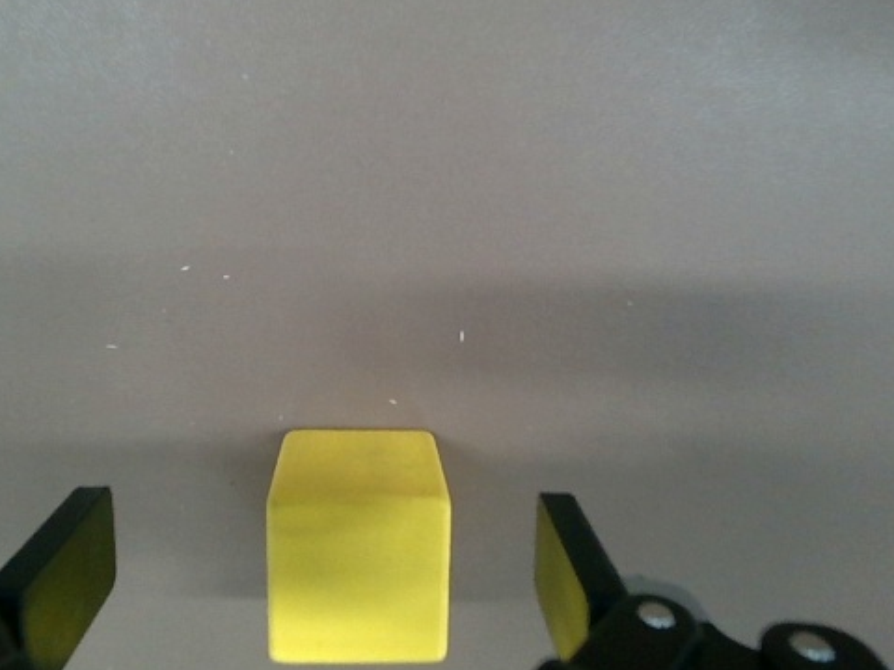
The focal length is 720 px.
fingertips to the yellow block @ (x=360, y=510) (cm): 2.5
